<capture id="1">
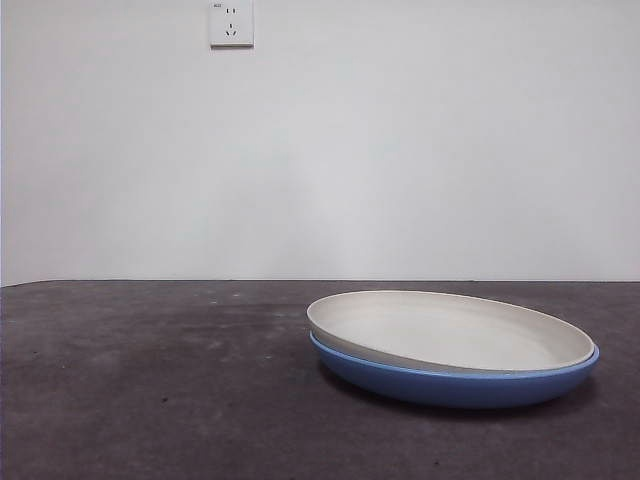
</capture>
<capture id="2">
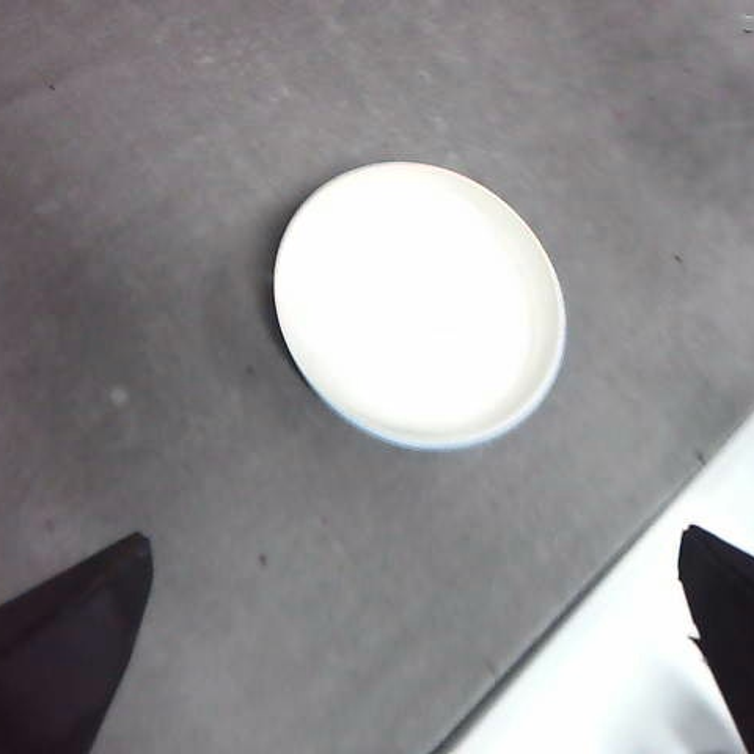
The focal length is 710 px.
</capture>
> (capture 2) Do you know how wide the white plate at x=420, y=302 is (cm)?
20.8
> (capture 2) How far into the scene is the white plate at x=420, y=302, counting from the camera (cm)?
50.5
